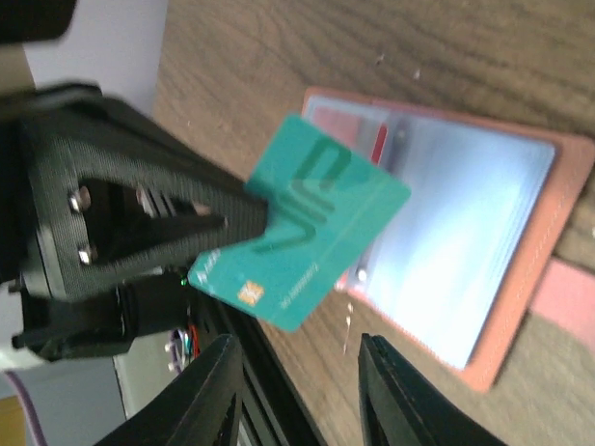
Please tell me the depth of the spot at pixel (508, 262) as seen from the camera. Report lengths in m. Somewhere near 0.14 meters.
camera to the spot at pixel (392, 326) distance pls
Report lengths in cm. Maybe 20 centimeters.
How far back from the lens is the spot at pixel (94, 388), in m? The spot at pixel (94, 388) sits about 3.01 meters away.
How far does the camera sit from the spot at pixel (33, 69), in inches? Depth: 19 inches.
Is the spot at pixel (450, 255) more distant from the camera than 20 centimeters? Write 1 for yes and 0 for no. 0
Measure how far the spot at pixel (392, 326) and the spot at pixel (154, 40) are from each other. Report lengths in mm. Estimated: 507 millimeters.
